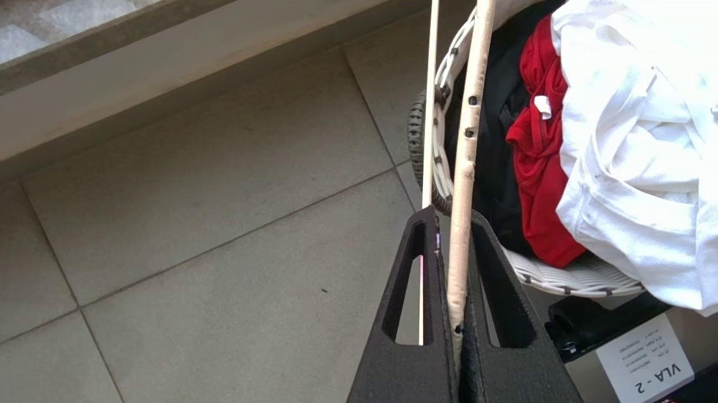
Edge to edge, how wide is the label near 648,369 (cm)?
about 9.7 cm
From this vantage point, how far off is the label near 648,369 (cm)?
about 52.1 cm
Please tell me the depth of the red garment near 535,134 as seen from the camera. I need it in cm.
about 42.2 cm
